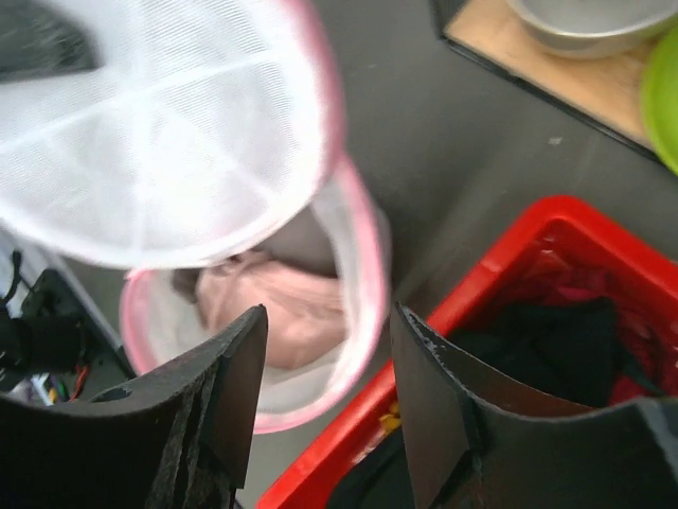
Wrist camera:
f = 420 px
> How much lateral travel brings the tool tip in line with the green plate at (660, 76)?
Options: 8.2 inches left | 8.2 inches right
8.2 inches right
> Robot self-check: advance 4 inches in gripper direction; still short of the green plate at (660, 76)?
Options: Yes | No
Yes
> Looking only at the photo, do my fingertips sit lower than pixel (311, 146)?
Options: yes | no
yes
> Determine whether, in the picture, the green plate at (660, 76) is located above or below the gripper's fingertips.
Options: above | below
above
